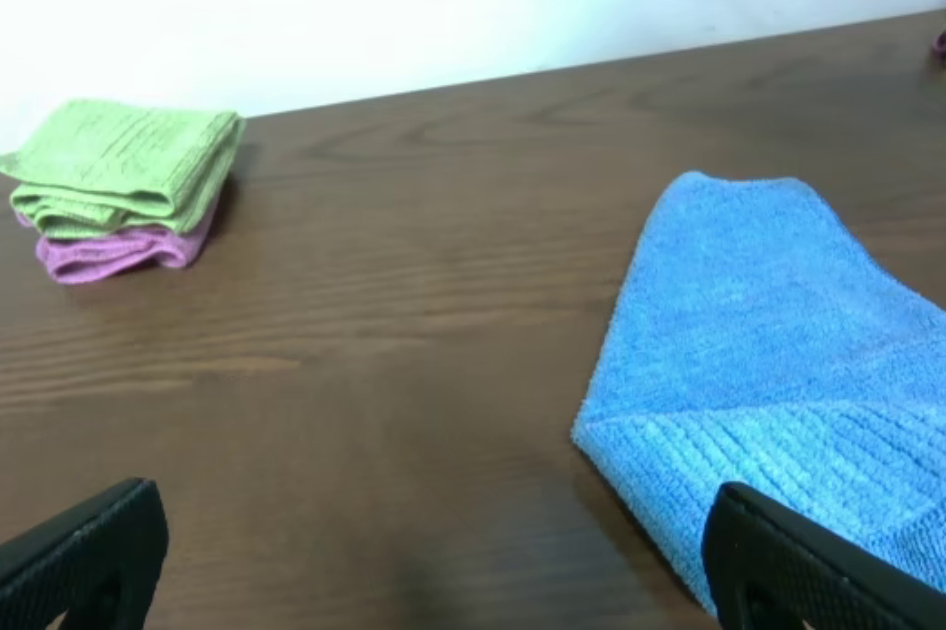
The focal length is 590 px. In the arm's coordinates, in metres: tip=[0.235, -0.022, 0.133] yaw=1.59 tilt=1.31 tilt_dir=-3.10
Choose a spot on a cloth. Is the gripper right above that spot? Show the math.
Cloth: pixel (120, 166)
Spot straight below the gripper: below the image
Gap right in the image ≈ -0.215 m
Gap up in the image ≈ 0.306 m
Image right, in the arm's axes = (cos(yaw), sin(yaw)) = (cos(1.59), sin(1.59)) = (-0.019, 1.000)
Image up, in the arm's axes = (-sin(yaw), cos(yaw)) = (-1.000, -0.019)
Move = gap right × image right + gap up × image up = -0.215 × (-0.019, 1.000) + 0.306 × (-1.000, -0.019) = (-0.302, -0.221) m
New position = tip + move = (0.235, -0.022) + (-0.302, -0.221) = (-0.067, -0.243) m
Length of the move = √((-0.302)² + (-0.221)²) = 0.374 m
Lined up (within 0.02 m)? 0.374 ≥ 0.02, so no
